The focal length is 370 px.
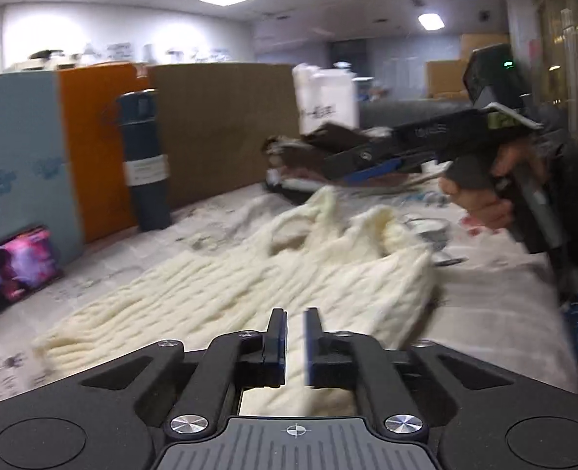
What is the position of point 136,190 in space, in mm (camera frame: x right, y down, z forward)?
(-247, -71, 554)

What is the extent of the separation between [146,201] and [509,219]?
0.510 meters

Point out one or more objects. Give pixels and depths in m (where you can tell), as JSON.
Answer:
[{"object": "phone", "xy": [3, 273], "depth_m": 0.342}, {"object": "orange board", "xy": [101, 136], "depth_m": 0.538}, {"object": "cream cable-knit sweater", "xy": [248, 283]}, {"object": "printed bed sheet", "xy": [493, 283], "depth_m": 0.293}, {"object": "dark blue flask", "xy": [145, 165], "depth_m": 0.544}]

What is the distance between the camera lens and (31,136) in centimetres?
39.4

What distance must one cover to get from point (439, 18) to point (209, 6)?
3690 mm

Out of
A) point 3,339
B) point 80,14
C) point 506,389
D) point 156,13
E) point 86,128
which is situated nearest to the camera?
point 506,389

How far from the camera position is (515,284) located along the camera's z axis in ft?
0.930

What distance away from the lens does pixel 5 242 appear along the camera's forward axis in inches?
14.00

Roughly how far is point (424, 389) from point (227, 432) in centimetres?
4.8

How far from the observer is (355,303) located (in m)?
0.248

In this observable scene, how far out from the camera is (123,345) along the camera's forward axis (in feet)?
0.803

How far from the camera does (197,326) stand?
0.259m

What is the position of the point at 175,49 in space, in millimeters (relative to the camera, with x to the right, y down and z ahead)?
(-1645, -2652, 4634)

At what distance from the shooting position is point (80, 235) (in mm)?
493

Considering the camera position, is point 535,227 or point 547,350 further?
point 535,227

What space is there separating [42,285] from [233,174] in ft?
1.616

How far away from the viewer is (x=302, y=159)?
584 millimetres

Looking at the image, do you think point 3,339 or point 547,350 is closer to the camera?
point 547,350
